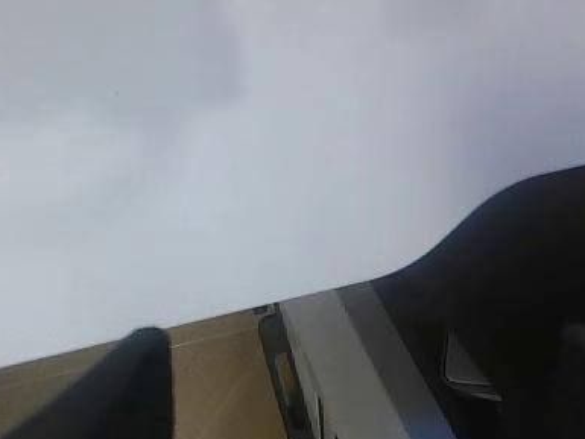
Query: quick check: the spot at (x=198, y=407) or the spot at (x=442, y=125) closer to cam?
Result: The spot at (x=442, y=125)
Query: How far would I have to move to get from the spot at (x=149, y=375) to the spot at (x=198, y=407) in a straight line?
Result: 111.1 cm
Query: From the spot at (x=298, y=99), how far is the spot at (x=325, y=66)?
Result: 1.4 cm
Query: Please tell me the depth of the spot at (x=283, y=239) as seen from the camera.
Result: 26.0 cm
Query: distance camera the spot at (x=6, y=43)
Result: 22.8 cm
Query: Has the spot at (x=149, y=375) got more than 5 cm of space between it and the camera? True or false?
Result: True
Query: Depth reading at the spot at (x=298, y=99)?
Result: 24.3 cm
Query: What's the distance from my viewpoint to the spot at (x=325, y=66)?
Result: 24.0 cm
